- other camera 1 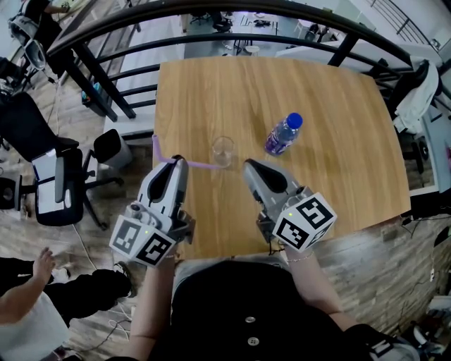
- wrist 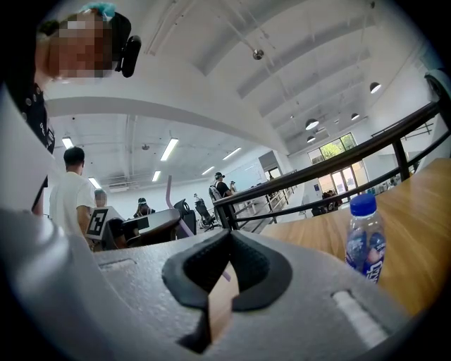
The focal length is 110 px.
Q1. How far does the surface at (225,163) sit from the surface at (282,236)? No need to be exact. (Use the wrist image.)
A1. I get 6.1 m.

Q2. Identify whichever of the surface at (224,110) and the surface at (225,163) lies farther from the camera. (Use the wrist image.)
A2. The surface at (225,163) is more distant.

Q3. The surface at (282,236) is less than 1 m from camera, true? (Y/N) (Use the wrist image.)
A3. Y

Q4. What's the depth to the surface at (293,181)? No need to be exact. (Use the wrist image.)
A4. Around 0.6 m.

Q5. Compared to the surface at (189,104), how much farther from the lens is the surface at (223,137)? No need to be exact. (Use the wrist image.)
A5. by 3.5 m

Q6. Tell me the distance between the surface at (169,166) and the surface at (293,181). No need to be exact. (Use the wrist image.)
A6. Straight line: 6.0 m.

